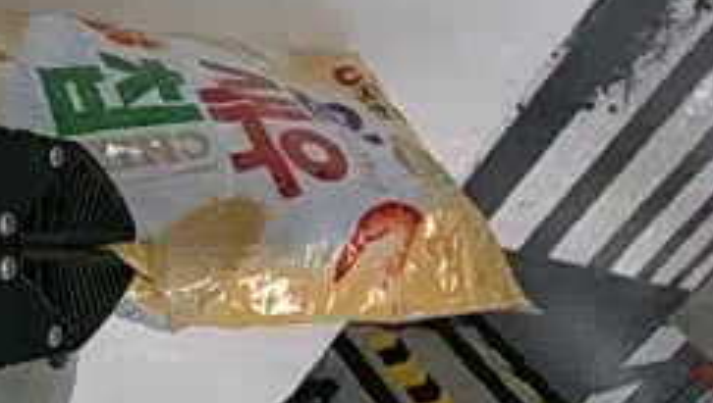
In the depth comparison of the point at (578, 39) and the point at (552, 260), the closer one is the point at (578, 39).
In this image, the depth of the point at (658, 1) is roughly 7 feet.
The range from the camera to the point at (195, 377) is 2 feet.
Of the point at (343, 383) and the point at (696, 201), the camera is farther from the point at (696, 201).
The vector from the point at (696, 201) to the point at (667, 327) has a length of 9 feet.
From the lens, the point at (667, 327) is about 20 feet away.
